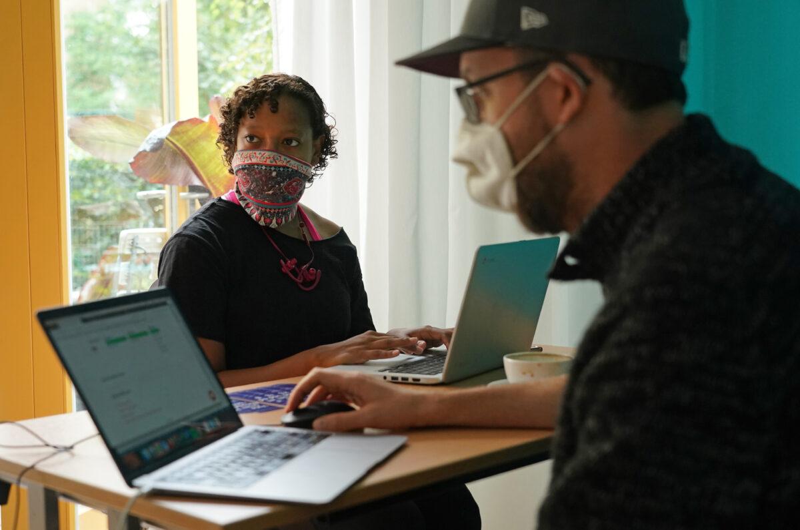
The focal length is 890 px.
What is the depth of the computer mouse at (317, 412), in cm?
132.2
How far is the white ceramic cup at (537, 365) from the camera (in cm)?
150.9
